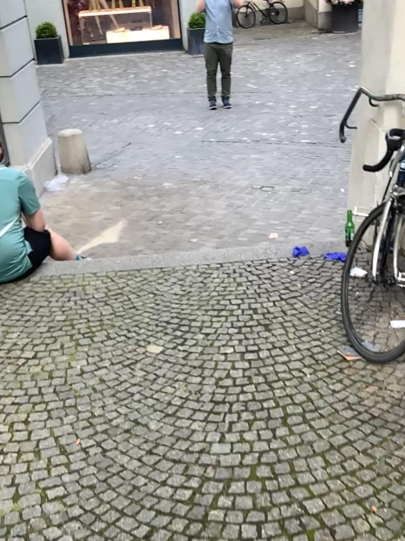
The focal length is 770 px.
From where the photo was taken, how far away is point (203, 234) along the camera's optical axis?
498 centimetres

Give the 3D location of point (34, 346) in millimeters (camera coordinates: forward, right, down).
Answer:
(3600, -778, 353)

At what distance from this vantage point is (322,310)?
3.73m

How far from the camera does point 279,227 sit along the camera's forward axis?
499cm

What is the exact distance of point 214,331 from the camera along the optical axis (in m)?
3.60

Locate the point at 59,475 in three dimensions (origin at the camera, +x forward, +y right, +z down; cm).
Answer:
(258, -48, 69)

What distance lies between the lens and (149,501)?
2.40 metres

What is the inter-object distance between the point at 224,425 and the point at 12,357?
3.89ft

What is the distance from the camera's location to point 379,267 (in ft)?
12.5

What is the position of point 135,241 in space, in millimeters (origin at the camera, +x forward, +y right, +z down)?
(4942, -427, -179)

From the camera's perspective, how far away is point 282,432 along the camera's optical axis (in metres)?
2.72

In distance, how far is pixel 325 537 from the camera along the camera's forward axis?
216cm

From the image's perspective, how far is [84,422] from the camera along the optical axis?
9.55ft
